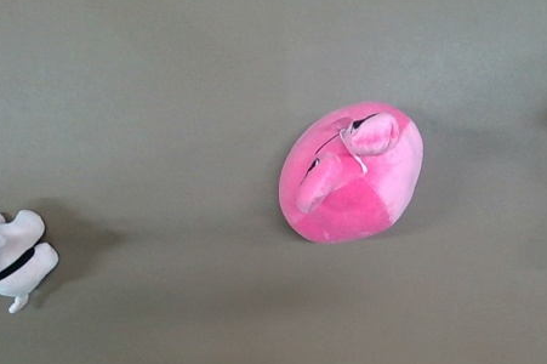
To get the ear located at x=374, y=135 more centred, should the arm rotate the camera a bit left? no
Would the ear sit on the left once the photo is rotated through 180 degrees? yes
